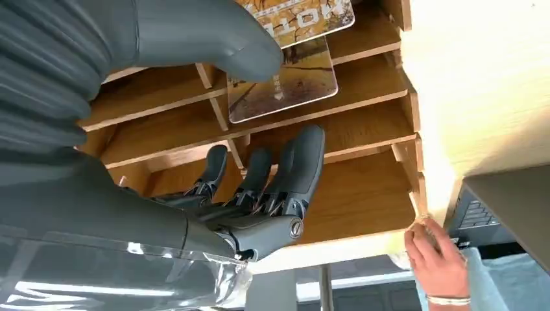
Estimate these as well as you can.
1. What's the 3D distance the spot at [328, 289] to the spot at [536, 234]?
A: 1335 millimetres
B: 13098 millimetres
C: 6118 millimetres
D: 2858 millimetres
A
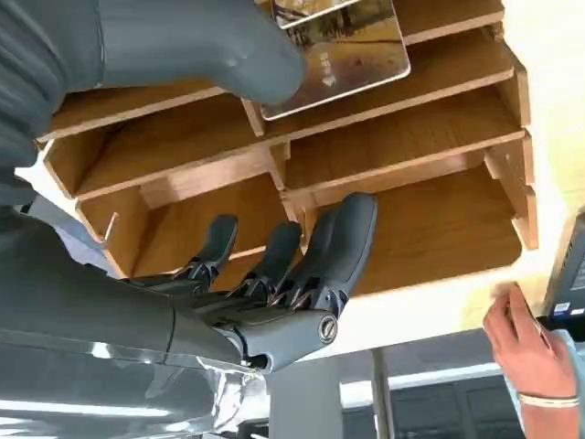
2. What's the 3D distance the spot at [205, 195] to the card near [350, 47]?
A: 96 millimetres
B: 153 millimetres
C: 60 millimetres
B
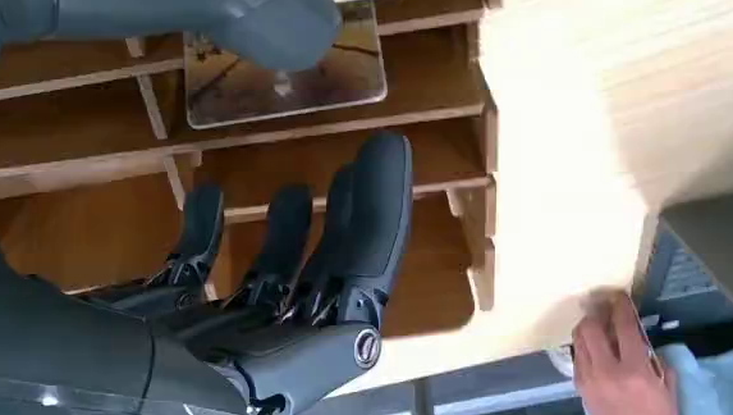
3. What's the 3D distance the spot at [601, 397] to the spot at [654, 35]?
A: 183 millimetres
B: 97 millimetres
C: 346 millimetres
C
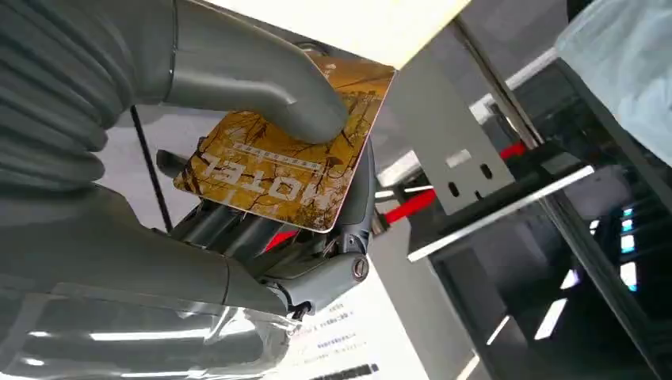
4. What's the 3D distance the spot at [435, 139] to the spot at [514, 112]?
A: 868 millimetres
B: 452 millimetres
B
